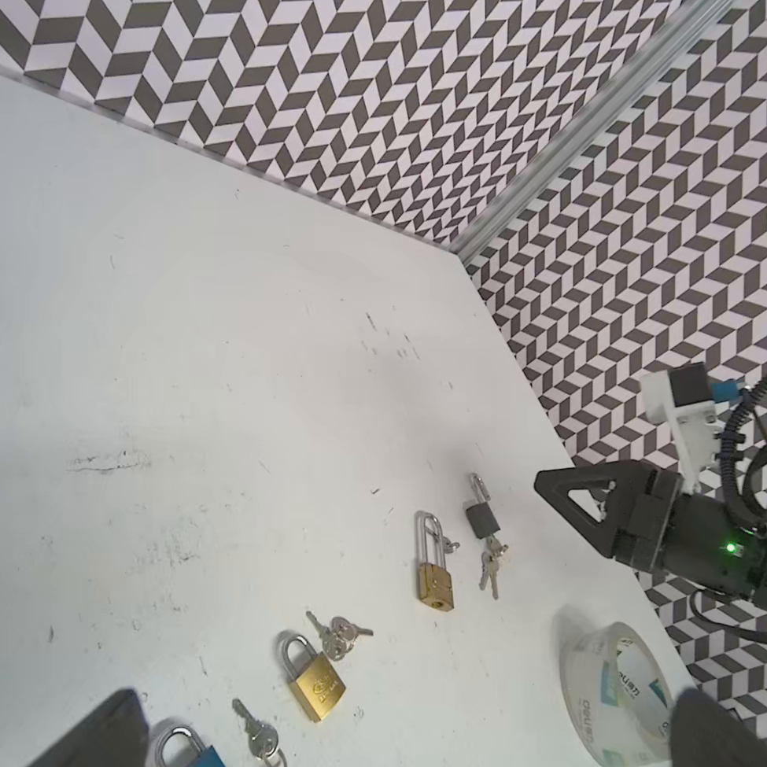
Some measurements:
- If fog creeps into the image from the bottom edge, which of the black padlock at <482, 521> or the tape roll at <617, 703> is swallowed first?
- The tape roll.
- Would sliding the black padlock at <482, 521> a little rightward in the image bring it nearer to the tape roll at <617, 703>?
- Yes.
- Is the x-value of the tape roll at <617, 703> larger than that of the black padlock at <482, 521> in the image?
- Yes.
